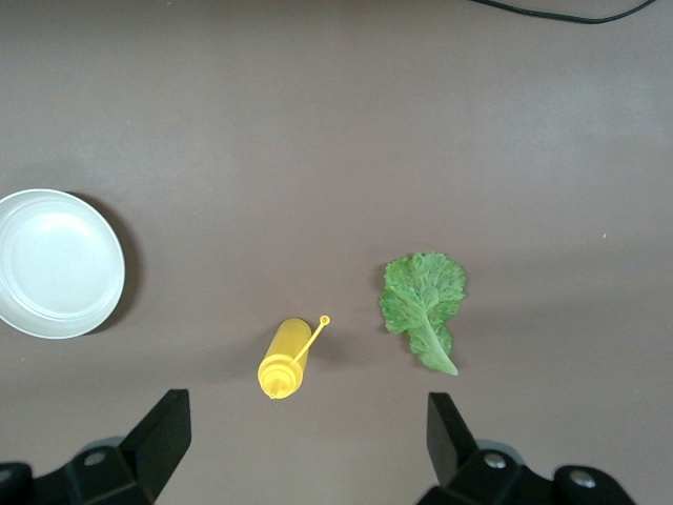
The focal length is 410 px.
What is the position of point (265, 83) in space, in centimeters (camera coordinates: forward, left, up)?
(51.9, 9.5, 21.9)

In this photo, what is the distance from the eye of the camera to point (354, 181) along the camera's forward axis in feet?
1.762

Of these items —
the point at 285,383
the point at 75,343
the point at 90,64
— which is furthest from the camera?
the point at 75,343

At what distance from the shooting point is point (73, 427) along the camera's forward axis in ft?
1.921

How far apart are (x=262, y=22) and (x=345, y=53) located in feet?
0.364

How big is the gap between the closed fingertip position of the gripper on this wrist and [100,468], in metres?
0.080

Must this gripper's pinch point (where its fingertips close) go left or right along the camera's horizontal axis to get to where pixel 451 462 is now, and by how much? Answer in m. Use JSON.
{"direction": "right", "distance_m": 0.043}

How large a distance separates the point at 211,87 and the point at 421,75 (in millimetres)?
269

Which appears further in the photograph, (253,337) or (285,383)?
(253,337)

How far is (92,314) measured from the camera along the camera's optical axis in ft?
1.799

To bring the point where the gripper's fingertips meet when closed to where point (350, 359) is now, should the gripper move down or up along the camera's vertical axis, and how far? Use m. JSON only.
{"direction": "down", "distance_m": 0.088}

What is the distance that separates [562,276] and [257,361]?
43.9 cm

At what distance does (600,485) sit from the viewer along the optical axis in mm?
92

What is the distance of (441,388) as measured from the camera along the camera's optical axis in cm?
57.9

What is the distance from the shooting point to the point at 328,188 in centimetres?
53.8

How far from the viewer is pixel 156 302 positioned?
55.9 cm

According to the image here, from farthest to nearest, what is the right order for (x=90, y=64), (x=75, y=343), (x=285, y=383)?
(x=75, y=343), (x=90, y=64), (x=285, y=383)

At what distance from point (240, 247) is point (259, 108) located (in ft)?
0.601

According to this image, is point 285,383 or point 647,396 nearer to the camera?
point 285,383

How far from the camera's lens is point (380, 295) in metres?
0.559

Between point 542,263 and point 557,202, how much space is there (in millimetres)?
84

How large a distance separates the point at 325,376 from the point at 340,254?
0.176 metres

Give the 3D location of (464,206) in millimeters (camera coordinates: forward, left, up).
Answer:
(542, -166, 63)

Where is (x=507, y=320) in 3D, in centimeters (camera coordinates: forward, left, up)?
(56.5, -23.4, -9.2)

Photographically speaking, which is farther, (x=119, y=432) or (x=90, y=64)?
(x=119, y=432)

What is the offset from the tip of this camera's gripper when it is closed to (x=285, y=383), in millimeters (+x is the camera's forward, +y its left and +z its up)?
(252, 44, -73)

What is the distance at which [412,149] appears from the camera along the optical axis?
0.531 metres
